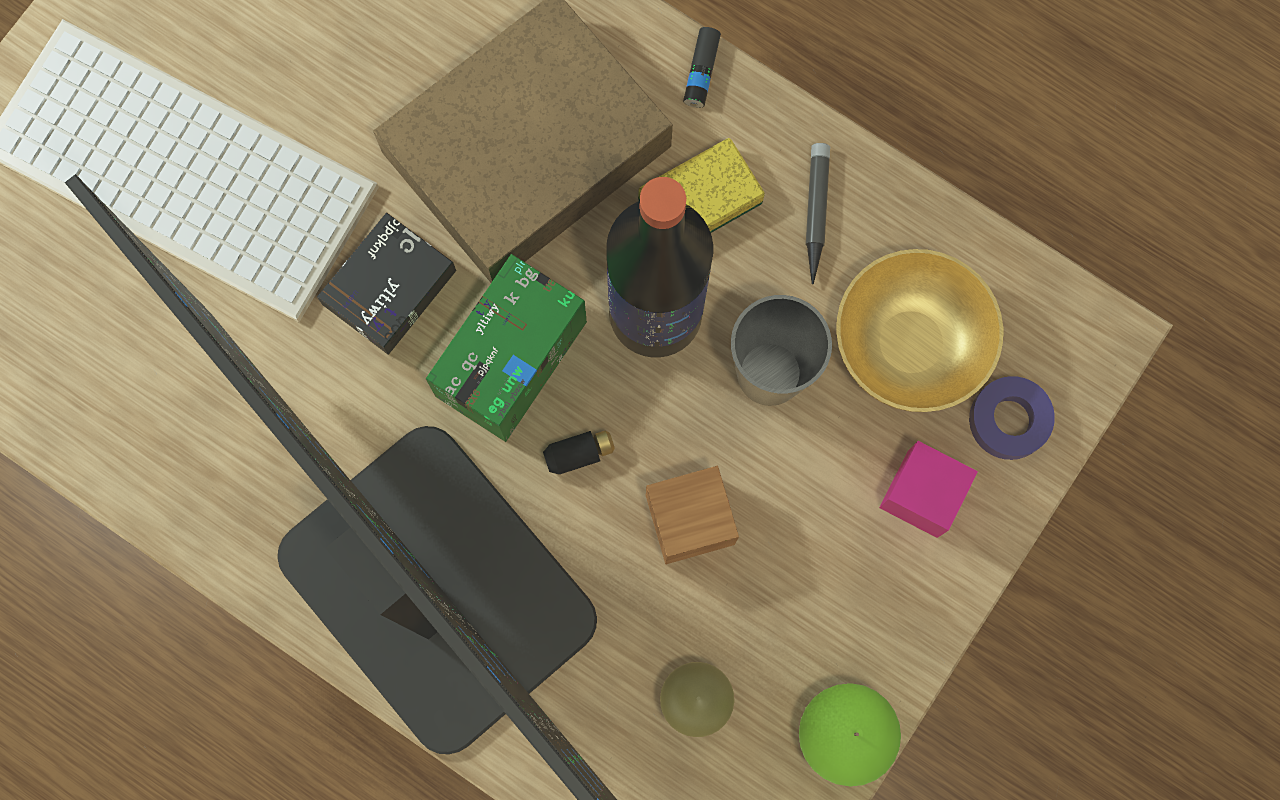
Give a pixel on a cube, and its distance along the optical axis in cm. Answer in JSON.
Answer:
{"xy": [691, 514], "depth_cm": 133.2}

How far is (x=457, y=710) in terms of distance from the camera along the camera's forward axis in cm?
134.9

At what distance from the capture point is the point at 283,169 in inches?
56.20

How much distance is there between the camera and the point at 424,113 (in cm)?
139.4

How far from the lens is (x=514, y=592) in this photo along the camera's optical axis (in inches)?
53.80

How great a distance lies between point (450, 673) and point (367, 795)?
84.5 cm

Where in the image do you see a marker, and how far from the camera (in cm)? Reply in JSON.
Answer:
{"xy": [817, 204], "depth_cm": 142.3}

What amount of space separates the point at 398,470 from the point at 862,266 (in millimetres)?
410

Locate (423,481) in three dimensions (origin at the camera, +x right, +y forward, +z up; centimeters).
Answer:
(-17.1, 138.3, -6.4)

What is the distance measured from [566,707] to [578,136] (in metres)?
0.450

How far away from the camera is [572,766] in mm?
963

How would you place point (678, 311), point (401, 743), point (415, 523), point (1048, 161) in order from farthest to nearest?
point (1048, 161)
point (401, 743)
point (415, 523)
point (678, 311)

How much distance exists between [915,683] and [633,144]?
1.571ft

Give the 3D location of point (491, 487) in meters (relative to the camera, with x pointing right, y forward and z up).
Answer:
(-0.117, 1.382, -0.069)

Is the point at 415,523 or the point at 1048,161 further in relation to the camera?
the point at 1048,161

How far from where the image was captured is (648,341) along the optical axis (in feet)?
4.460

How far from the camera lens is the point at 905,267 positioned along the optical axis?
1.402 meters

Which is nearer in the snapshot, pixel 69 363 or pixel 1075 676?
pixel 69 363

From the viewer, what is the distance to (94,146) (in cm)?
143.0
